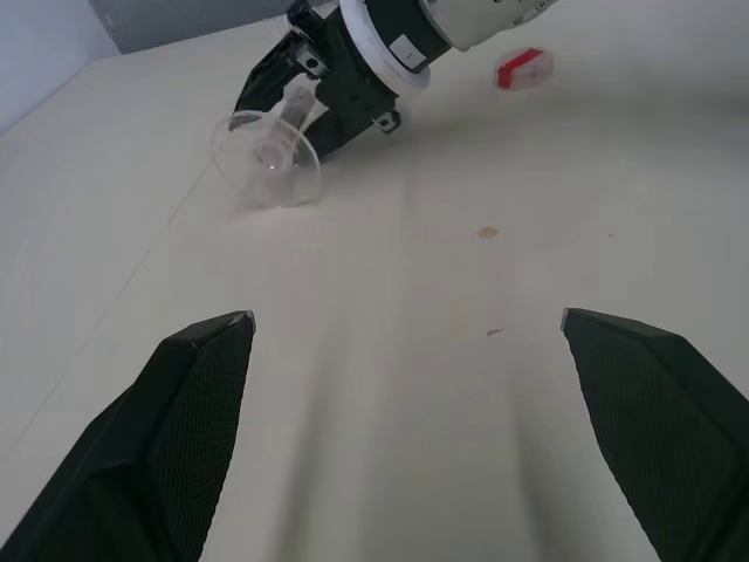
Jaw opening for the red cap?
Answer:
The true width of the red cap is 1.6 inches.
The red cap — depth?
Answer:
The distance between the camera and the red cap comes out to 12.5 inches.
